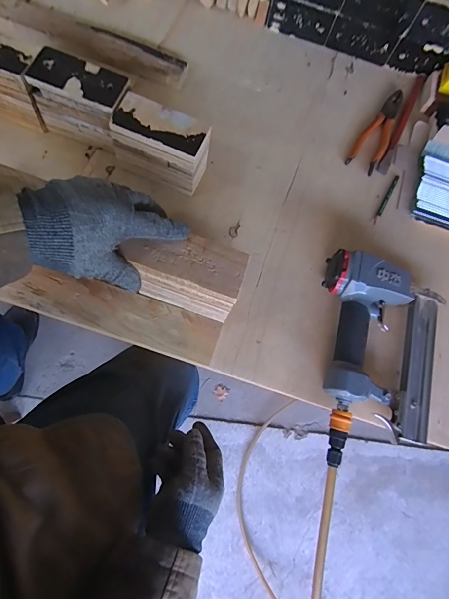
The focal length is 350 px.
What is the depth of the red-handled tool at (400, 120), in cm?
61.2
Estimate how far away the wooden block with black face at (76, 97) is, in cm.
48.5
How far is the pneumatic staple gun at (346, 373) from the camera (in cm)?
45.6
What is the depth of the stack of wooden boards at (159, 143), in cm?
48.8
